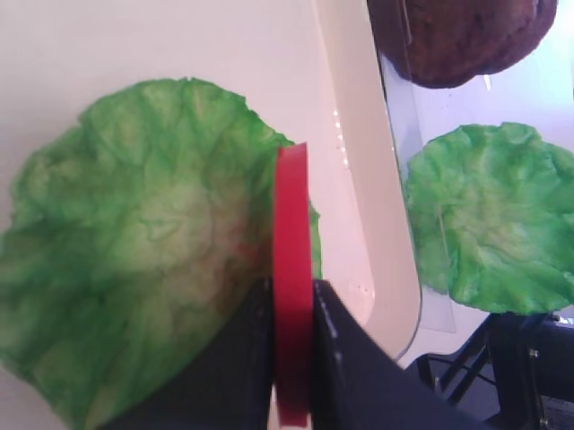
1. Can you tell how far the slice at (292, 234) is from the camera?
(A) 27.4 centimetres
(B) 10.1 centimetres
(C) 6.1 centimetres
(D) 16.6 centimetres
(B)
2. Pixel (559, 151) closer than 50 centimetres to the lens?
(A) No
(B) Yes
(B)
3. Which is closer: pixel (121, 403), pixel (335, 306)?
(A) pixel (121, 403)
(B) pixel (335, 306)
(B)
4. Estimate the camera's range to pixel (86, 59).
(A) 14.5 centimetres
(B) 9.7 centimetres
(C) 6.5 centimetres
(A)
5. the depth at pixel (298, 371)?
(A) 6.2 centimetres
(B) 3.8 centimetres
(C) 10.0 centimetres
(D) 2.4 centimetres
(C)
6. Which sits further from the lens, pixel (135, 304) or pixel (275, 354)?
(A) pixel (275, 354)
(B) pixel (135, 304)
(B)
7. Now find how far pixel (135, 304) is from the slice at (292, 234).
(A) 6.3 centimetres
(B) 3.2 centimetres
(A)
